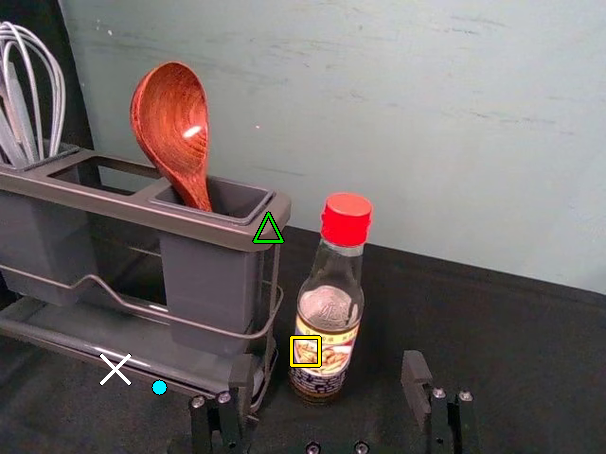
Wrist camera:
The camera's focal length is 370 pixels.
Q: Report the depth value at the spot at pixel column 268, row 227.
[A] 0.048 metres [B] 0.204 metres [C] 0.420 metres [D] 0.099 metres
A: B
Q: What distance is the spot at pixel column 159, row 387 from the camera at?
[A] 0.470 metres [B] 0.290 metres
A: B
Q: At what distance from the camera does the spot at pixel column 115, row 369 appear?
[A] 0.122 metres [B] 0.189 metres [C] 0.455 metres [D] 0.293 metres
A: D
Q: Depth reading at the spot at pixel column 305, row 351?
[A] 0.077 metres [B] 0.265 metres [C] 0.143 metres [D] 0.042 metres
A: B
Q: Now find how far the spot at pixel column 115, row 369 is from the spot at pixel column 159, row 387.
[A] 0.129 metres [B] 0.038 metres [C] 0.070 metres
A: B
